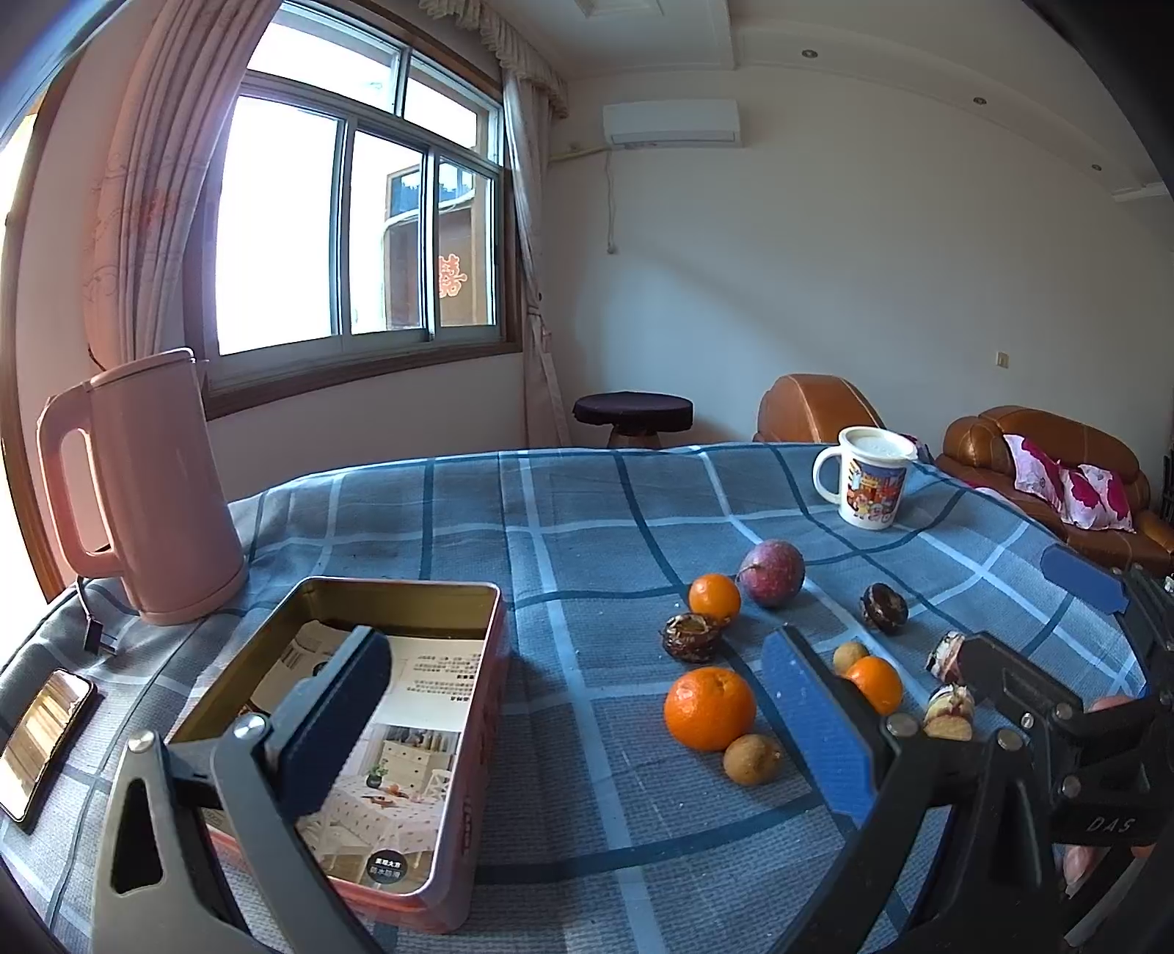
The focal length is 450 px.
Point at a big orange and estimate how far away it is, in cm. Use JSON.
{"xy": [711, 707], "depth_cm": 19.5}
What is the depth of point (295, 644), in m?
0.252
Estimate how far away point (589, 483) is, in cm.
46.7
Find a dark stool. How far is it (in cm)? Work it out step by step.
Position in the image: (637, 415)
Edge pixels: (575, 417), (692, 421)
Size in pixels = √((692 - 575)² + (421 - 417)²) = 117 px
Real size ≈ 57.5 cm
Distance = focal length × real size / size in pixels = 450 × 57.5 / 117 = 221.2 cm
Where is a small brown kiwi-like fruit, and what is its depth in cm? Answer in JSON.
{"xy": [752, 759], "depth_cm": 17.0}
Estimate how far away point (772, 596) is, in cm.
30.0
